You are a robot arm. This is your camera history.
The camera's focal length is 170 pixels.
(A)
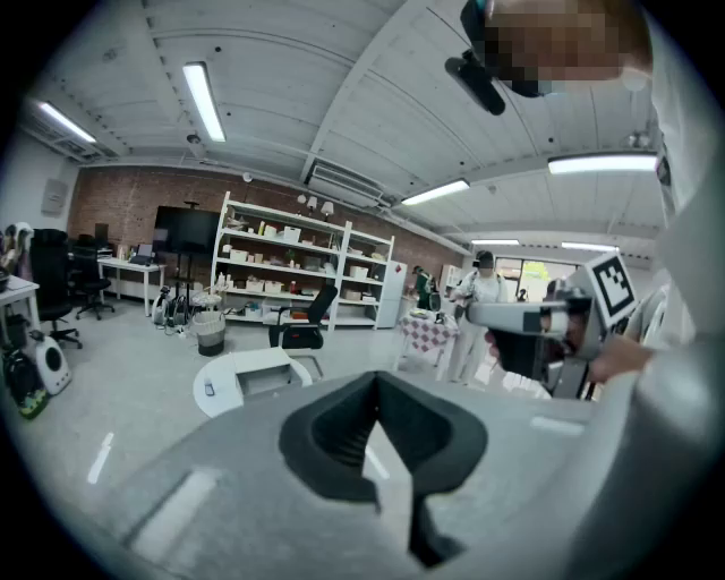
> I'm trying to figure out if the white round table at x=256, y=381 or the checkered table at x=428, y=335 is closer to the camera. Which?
The white round table.
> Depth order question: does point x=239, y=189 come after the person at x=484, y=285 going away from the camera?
Yes.
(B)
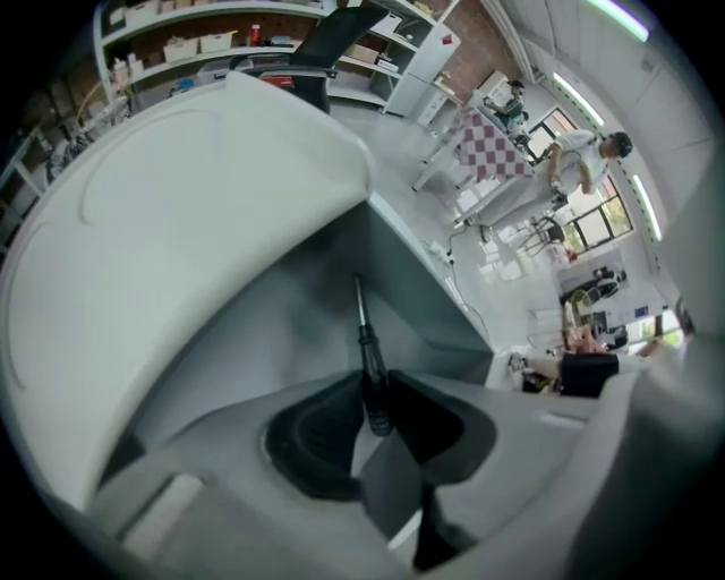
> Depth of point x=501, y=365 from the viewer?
Around 1.19 meters.
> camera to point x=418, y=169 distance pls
Around 1.54 meters.
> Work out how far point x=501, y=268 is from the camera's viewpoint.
Around 1.62 meters.
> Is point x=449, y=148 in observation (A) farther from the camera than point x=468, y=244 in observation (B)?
Yes.
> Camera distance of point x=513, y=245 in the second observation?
Around 1.99 meters.
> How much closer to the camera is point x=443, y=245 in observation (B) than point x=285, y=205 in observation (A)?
1.64 meters.
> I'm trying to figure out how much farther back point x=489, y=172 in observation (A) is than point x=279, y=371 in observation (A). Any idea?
Around 1.04 meters.
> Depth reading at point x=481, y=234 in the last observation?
Around 1.61 meters.
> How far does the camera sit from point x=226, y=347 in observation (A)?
Around 1.70 meters.
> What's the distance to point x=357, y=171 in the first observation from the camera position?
Around 2.39 meters.
